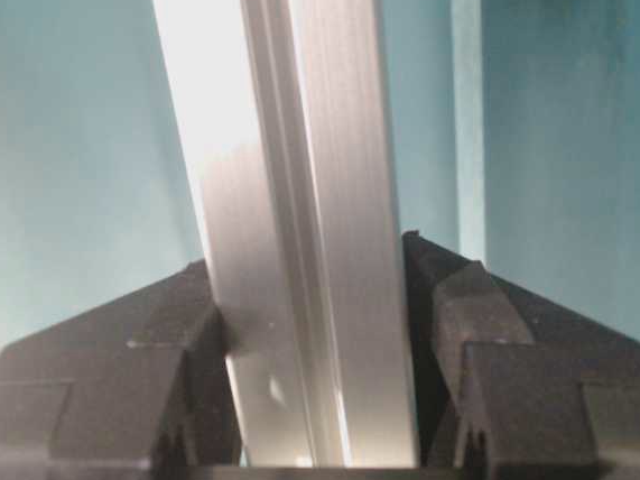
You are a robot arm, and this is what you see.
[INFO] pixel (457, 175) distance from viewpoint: 34.0 centimeters
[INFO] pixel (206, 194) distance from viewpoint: 10.8 centimeters
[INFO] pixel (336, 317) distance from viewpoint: 11.4 centimeters
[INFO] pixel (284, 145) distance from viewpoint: 10.6 centimeters
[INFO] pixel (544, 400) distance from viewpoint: 7.9 centimeters
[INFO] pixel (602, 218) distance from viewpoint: 33.7 centimeters
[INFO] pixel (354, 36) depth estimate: 9.9 centimeters
